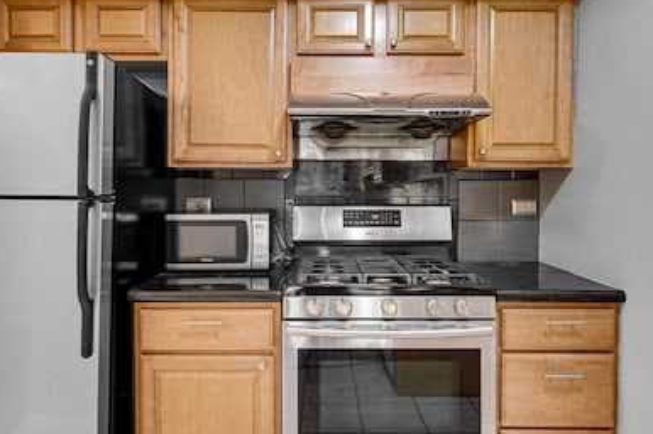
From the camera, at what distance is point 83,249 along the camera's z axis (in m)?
1.93

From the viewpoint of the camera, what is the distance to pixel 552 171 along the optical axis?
274 cm

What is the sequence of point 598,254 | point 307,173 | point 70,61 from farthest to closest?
point 307,173 → point 598,254 → point 70,61

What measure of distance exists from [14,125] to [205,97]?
0.79 m

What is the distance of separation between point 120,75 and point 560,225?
6.43ft

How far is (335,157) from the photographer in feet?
9.12

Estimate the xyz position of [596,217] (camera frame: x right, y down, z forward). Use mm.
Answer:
(1083, 0, 2333)

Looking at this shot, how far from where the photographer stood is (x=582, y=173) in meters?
2.45

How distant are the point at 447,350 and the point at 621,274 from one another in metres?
0.70

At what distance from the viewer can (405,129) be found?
2.71 metres

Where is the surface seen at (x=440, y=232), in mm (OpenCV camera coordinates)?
(544, 71, 2784)

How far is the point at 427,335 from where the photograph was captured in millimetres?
2118

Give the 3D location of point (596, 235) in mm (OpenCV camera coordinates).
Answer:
(1085, 74, 2339)

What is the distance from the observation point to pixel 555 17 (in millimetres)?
2469

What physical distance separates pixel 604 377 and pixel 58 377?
1.93 metres

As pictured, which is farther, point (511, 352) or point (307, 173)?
point (307, 173)

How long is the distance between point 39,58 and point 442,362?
1715 mm

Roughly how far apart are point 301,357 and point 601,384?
1.11 meters

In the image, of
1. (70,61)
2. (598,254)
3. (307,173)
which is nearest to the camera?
(70,61)

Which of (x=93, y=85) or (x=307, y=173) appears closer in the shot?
(x=93, y=85)

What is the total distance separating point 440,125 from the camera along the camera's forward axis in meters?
2.66

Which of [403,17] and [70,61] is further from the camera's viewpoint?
[403,17]

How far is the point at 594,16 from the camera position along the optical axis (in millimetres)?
2326
